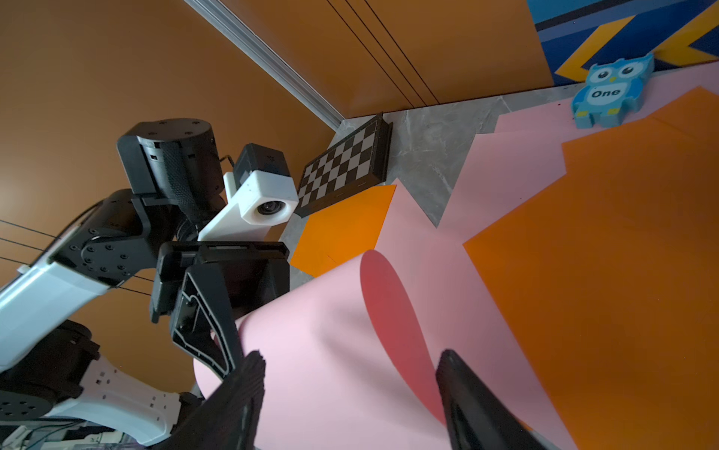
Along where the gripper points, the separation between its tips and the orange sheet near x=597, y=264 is 130 mm.
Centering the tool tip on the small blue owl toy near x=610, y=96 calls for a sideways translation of 272 mm right.
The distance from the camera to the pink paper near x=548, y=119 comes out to 325 mm.
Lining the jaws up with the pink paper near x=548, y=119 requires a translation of 251 mm right and 51 mm up.
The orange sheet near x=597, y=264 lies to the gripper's right.
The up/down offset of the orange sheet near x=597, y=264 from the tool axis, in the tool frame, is 51 mm down.
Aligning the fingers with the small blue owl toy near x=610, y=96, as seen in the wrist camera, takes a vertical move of 78 mm up.
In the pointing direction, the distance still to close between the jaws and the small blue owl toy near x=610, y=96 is 232 mm.
